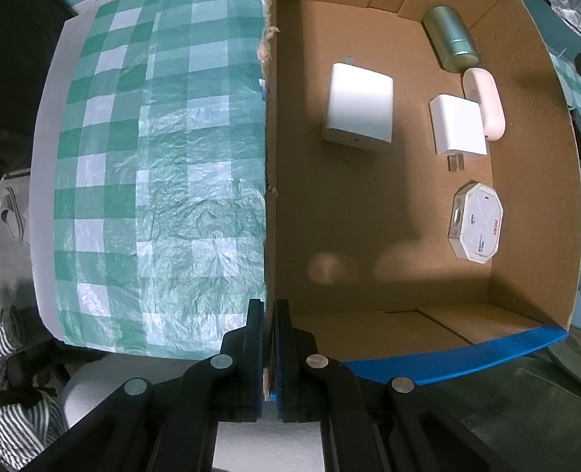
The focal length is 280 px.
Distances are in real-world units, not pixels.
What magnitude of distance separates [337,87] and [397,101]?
0.07m

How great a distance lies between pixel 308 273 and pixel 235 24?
0.23 m

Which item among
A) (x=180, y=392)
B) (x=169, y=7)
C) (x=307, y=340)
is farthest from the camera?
(x=169, y=7)

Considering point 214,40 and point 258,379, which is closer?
point 258,379

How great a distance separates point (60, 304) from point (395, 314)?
0.31 metres

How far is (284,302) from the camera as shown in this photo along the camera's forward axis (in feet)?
0.39

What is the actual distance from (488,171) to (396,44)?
0.15 m

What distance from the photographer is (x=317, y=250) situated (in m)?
0.21

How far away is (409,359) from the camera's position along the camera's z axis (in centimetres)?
12.1

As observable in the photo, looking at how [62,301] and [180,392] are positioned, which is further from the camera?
[62,301]

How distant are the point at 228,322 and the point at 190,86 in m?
0.20

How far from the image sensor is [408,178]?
0.22 metres

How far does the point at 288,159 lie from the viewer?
0.679 ft

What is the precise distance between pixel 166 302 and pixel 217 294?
45mm

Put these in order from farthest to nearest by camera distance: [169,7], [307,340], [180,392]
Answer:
1. [169,7]
2. [307,340]
3. [180,392]

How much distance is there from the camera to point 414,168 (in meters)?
0.22

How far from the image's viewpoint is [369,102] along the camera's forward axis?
0.596 feet

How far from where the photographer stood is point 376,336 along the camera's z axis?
6.56 inches

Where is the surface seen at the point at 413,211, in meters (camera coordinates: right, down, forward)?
(0.104, -0.020, 0.217)

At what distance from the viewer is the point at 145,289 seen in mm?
206

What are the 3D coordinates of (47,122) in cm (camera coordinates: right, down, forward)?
(-25.2, -12.1, 18.8)

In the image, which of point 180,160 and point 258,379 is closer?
point 258,379

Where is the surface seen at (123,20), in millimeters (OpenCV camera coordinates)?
(-174, -238, 190)
